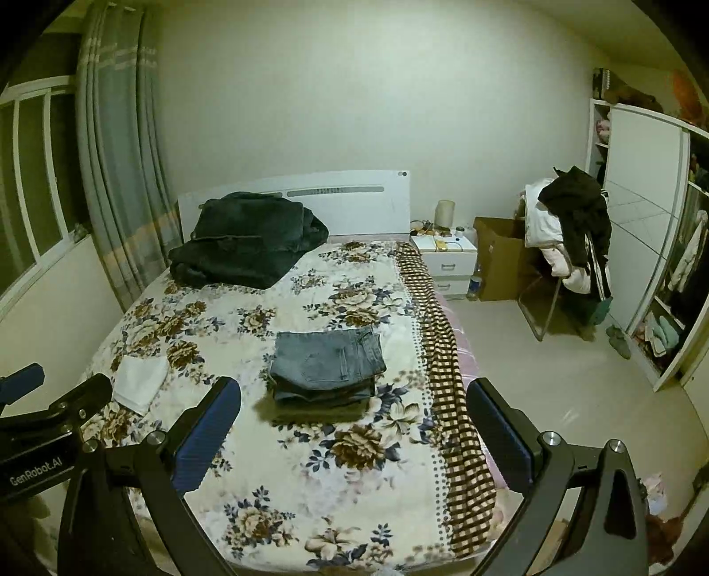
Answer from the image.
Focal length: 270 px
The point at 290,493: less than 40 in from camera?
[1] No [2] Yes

[2] Yes

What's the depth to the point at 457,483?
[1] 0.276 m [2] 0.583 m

[2] 0.583 m

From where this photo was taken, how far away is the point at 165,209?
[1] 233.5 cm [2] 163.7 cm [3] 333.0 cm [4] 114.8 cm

[2] 163.7 cm

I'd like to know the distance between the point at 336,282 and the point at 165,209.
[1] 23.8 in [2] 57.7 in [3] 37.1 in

[2] 57.7 in

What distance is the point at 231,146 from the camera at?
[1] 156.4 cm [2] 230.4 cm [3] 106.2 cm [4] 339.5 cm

[1] 156.4 cm

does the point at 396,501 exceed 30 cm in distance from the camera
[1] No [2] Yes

[2] Yes

